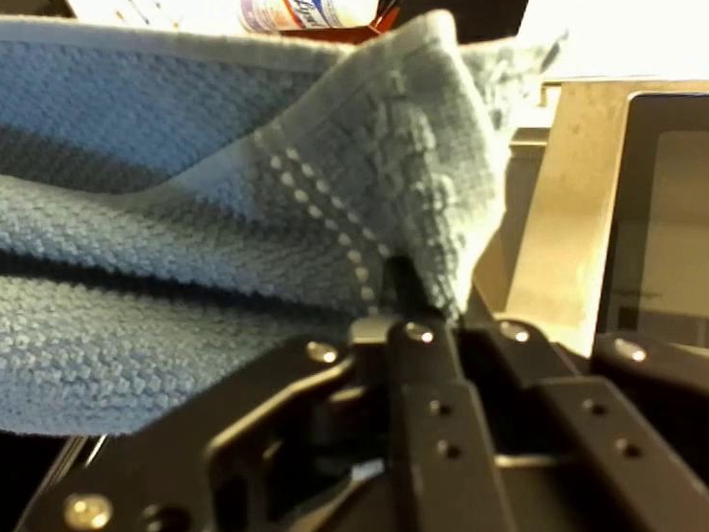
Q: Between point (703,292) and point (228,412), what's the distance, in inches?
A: ~18.3in
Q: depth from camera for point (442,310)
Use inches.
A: ~5.8in
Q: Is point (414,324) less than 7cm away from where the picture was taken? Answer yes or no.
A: no
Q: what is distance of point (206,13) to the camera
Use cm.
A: ~108.0cm
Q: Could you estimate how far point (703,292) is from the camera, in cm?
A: ~49.5cm
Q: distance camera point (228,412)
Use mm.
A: ~105mm
